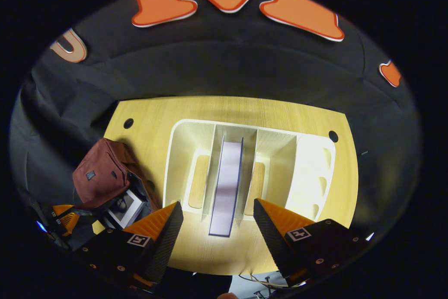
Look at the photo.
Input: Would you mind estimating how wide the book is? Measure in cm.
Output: 2.9 cm.
